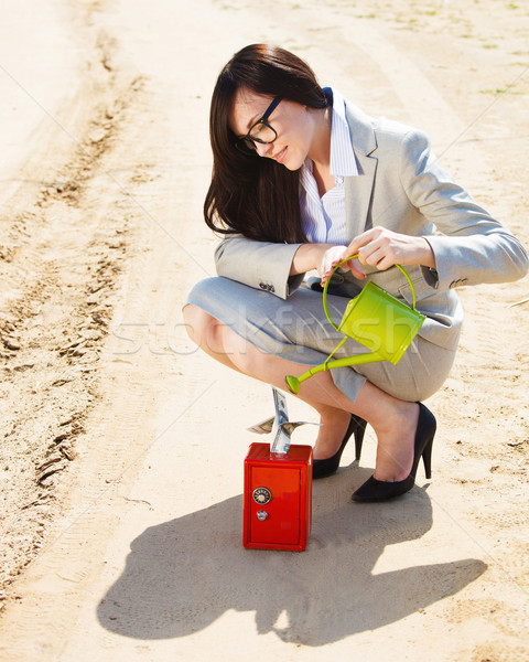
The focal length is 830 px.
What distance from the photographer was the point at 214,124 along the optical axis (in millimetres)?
2350

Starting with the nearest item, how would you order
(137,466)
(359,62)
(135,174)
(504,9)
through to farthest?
(137,466) < (135,174) < (359,62) < (504,9)

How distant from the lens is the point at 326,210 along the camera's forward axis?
2.54 metres

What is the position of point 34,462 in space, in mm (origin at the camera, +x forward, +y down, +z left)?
(2861, 456, 796)

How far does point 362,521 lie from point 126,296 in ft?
6.73

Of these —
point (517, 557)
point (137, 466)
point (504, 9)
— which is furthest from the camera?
point (504, 9)

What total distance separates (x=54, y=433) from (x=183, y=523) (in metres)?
0.76

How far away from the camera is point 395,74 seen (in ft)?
26.6

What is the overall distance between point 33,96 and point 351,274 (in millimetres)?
5865

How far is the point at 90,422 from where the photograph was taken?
121 inches

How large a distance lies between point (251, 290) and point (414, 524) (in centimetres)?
85

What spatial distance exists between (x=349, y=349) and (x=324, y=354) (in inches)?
3.2

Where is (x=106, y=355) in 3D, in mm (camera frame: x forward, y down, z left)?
(3561, 107, 682)

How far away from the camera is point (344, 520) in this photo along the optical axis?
8.08 feet

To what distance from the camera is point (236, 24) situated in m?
10.5

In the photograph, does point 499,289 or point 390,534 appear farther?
point 499,289

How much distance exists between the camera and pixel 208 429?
302 cm

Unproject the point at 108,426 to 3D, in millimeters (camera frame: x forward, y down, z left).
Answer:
(3037, 351, 574)

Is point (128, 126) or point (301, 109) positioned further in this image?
point (128, 126)

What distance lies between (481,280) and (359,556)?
82cm

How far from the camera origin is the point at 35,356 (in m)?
3.64

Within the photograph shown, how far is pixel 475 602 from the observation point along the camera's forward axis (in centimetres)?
205

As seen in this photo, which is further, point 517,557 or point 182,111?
point 182,111
